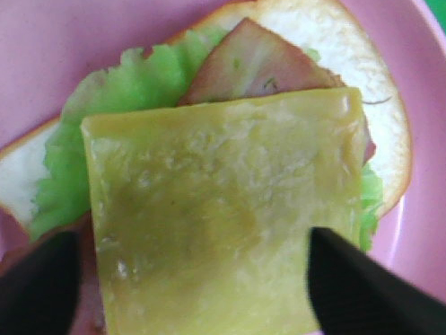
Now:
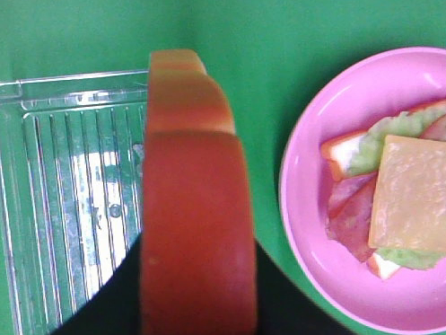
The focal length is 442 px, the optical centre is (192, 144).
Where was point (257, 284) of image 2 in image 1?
on the gripper
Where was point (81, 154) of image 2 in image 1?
out of view
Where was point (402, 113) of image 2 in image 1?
[130, 53]
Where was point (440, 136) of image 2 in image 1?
[228, 90]
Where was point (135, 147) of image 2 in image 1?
out of view
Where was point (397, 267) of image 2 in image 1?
out of view
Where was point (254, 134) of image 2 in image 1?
out of view
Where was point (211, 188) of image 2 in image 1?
moved
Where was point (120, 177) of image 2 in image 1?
out of view
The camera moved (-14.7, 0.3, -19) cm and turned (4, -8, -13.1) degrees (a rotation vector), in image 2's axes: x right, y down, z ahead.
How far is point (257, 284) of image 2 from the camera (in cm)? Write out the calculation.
Same point in image 1: it moves with the camera, so can't triangulate
Depth by eye ≈ 8.7 cm
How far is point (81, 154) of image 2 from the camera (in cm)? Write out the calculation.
Same point in image 1: out of view, so can't triangulate
Depth by eye ≈ 32.8 cm
